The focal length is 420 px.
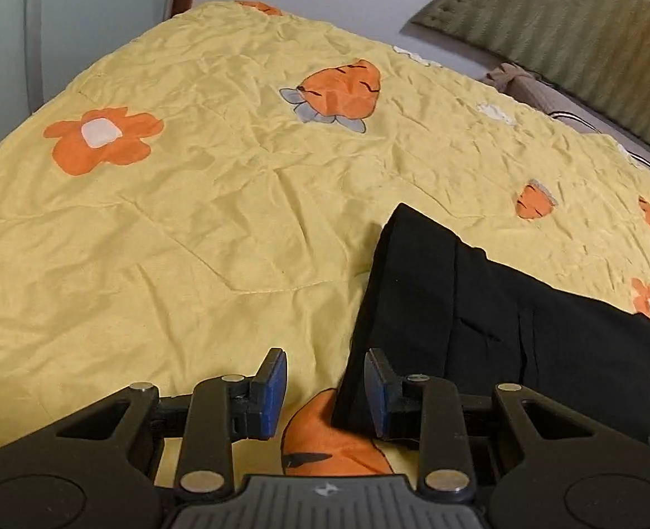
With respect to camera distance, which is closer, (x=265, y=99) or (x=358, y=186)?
(x=358, y=186)

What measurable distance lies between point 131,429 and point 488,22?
1.323m

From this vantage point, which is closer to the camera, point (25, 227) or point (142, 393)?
point (142, 393)

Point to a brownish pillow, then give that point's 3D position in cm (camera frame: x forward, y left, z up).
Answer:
(525, 80), at (105.5, -59.9, 54.5)

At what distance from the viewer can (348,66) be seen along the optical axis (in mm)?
490

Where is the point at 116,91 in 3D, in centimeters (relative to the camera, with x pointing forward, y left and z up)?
(30.8, 18.1, 14.9)

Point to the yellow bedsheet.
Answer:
(163, 234)

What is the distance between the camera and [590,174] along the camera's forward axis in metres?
0.530

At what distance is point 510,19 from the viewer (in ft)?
3.299

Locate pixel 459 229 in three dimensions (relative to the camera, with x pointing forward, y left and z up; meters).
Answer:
(0.321, -0.107, 0.028)

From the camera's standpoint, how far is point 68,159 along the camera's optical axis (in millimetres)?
237

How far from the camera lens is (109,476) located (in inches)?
2.27

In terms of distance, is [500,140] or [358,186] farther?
[500,140]

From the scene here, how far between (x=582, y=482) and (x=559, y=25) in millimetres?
1381

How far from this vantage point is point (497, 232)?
337 millimetres

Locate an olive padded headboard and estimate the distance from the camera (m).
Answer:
(626, 55), 0.978 m

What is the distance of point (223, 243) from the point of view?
236mm

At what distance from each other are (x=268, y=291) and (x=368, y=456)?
0.101 metres

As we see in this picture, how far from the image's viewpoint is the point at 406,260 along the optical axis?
0.253m

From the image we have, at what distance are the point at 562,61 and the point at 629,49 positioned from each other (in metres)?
0.271
